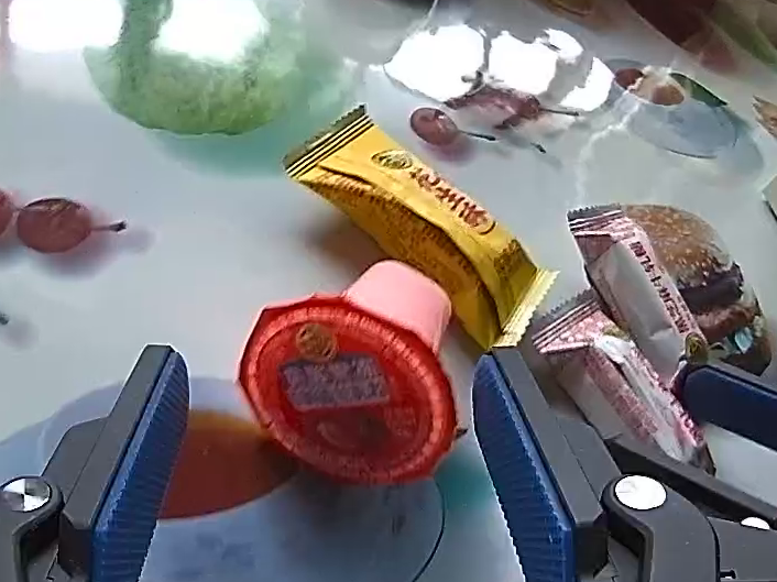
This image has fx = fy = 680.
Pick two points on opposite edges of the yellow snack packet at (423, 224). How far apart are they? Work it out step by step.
True span ≈ 8.0 cm
Edge pixels: (321, 133), (529, 319)
Apparent span = √((529 − 321)² + (319 − 133)²) = 279 px
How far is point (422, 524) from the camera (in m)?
0.143
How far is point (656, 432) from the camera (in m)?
0.157
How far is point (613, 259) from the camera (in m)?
0.200
